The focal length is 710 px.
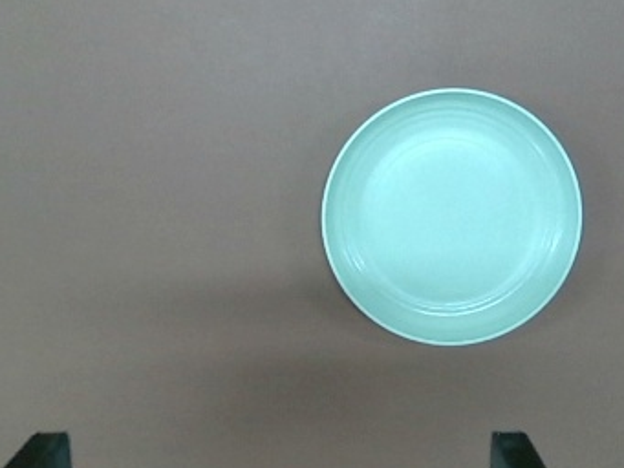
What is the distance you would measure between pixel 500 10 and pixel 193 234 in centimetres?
30.1

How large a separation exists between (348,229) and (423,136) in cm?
9.3

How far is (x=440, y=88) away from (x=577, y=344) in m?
0.234

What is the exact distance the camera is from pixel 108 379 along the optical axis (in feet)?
1.967

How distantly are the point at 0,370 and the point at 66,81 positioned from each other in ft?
0.810

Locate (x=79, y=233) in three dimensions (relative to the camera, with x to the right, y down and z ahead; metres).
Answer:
(-0.189, -0.002, 0.582)

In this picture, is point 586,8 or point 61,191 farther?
point 61,191

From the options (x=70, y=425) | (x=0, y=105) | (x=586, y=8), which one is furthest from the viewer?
(x=70, y=425)

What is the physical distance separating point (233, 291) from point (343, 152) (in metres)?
0.147

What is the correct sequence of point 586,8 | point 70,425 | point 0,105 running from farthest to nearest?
1. point 70,425
2. point 0,105
3. point 586,8

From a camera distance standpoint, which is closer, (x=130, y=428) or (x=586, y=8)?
(x=586, y=8)

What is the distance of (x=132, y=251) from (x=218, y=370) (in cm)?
12.0

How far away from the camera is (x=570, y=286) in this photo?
56.6cm

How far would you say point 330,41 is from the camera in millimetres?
547

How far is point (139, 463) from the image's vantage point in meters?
0.609

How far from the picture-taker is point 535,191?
0.546 meters

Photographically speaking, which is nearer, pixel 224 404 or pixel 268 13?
pixel 268 13

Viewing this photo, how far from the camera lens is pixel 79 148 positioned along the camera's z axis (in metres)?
0.572

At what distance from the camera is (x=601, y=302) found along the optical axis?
56.7cm

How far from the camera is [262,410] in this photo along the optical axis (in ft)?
1.954

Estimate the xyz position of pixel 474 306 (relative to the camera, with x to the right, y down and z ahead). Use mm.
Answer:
(128, 56, 560)

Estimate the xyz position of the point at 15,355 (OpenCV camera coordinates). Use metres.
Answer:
(-0.246, 0.100, 0.601)

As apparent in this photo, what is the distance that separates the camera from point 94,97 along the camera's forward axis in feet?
1.853
